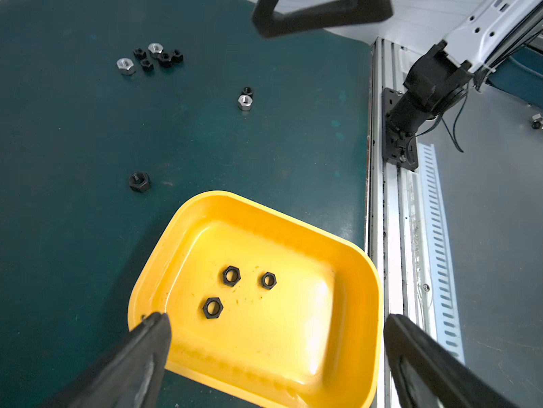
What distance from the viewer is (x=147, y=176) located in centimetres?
31.2

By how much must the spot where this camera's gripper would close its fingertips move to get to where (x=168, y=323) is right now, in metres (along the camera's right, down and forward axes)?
(-0.046, -0.001, 0.003)

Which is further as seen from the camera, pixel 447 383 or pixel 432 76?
pixel 432 76

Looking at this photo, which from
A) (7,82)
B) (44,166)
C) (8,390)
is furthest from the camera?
(7,82)

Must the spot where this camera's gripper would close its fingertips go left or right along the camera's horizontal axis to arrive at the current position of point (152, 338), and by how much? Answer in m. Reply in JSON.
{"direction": "left", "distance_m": 0.046}

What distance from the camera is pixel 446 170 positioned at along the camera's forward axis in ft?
1.44

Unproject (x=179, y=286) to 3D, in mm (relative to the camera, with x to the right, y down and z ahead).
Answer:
(-107, 89, 274)

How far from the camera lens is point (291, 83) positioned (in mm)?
458

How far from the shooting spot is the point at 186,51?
1.427ft

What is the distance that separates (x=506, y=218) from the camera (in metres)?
0.42

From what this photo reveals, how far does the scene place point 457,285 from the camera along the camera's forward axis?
34.4cm

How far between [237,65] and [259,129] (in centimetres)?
15.1

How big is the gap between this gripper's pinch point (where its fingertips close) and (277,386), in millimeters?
199

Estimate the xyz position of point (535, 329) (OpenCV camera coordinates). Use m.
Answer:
(0.399, 0.177, 0.338)

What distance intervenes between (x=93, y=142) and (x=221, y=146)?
0.17 m

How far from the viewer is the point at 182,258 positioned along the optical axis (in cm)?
28.3

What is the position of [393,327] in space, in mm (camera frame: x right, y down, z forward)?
(49, 46, 92)

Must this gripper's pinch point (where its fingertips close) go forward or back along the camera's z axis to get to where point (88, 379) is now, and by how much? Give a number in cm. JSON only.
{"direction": "back", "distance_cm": 3.4}

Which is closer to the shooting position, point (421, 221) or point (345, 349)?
point (345, 349)

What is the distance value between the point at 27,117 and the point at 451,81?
61.7cm

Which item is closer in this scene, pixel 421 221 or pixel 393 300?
pixel 393 300

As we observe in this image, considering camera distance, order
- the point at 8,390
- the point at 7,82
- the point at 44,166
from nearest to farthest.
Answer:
the point at 8,390 < the point at 44,166 < the point at 7,82

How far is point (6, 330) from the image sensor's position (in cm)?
23.2

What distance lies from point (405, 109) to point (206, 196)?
1.281ft

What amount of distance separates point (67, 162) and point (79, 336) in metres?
0.20

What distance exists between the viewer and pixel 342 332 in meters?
0.28

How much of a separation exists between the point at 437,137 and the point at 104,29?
0.68 meters
